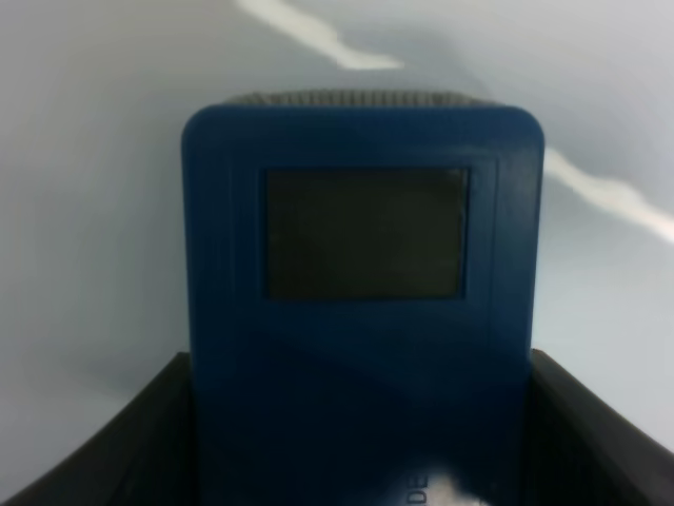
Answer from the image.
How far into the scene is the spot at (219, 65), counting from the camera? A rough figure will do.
About 5 inches.
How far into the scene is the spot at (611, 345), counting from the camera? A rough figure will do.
About 6 inches.
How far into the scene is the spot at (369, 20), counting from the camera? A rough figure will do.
About 5 inches.
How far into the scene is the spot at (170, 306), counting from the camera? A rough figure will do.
About 5 inches.
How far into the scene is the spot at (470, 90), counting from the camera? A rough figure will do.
About 5 inches.
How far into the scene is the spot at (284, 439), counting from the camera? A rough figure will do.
About 4 inches.
